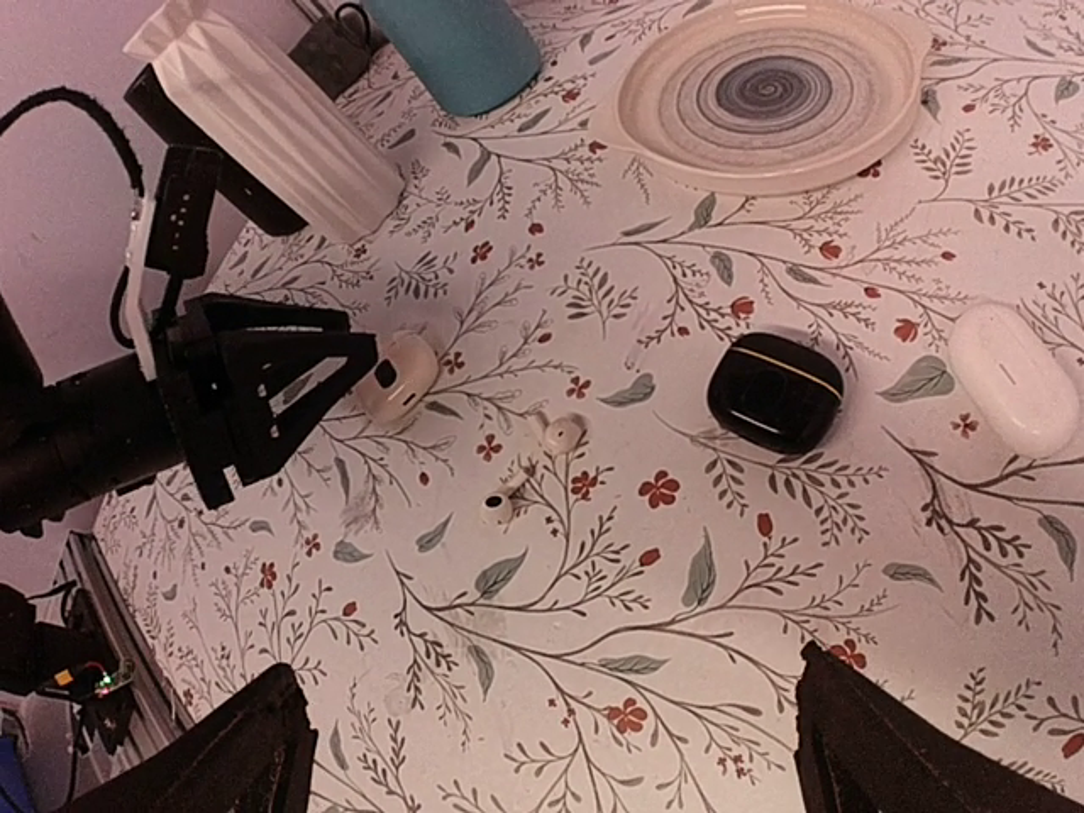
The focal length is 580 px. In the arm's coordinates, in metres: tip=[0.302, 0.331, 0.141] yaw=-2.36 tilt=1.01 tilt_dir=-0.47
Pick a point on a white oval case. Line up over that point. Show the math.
White oval case: at (1012, 378)
Spot straight below the gripper: (706, 683)
Offset right in the image ≈ 0.138 m
Offset up in the image ≈ 0.085 m
Image right, in the arm's axes = (cos(yaw), sin(yaw)) = (cos(-2.36), sin(-2.36)) = (-0.710, -0.704)
Image up, in the arm's axes = (-sin(yaw), cos(yaw)) = (0.704, -0.710)
Move = offset right × image right + offset up × image up = 0.138 × (-0.710, -0.704) + 0.085 × (0.704, -0.710) = (-0.038, -0.158) m
New position = tip + move = (0.302, 0.331) + (-0.038, -0.158) = (0.264, 0.173) m
Distance to move = √((-0.038)² + (-0.158)²) = 0.163 m
Already lined up (within 0.02 m)? 0.163 ≥ 0.02, so no
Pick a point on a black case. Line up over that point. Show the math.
Black case: at (774, 390)
Spot straight below the gripper: (706, 683)
Offset right in the image ≈ 0.044 m
Offset up in the image ≈ 0.106 m
Image right, in the arm's axes = (cos(yaw), sin(yaw)) = (cos(-2.36), sin(-2.36)) = (-0.710, -0.704)
Image up, in the arm's axes = (-sin(yaw), cos(yaw)) = (0.704, -0.710)
Move = offset right × image right + offset up × image up = 0.044 × (-0.710, -0.704) + 0.106 × (0.704, -0.710) = (0.043, -0.106) m
New position = tip + move = (0.302, 0.331) + (0.043, -0.106) = (0.345, 0.225) m
Distance to move = √(0.043² + (-0.106)²) = 0.114 m
Already lined up (within 0.02 m)? 0.114 ≥ 0.02, so no
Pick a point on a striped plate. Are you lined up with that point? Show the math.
Striped plate: at (771, 94)
Spot straight below the gripper: (706, 683)
Offset right in the image ≈ 0.094 m
Offset up in the image ≈ 0.296 m
Image right, in the arm's axes = (cos(yaw), sin(yaw)) = (cos(-2.36), sin(-2.36)) = (-0.710, -0.704)
Image up, in the arm's axes = (-sin(yaw), cos(yaw)) = (0.704, -0.710)
Move = offset right × image right + offset up × image up = 0.094 × (-0.710, -0.704) + 0.296 × (0.704, -0.710) = (0.142, -0.276) m
New position = tip + move = (0.302, 0.331) + (0.142, -0.276) = (0.444, 0.055) m
Distance to move = √(0.142² + (-0.276)²) = 0.310 m
Lined up (within 0.02 m)? 0.310 ≥ 0.02, so no
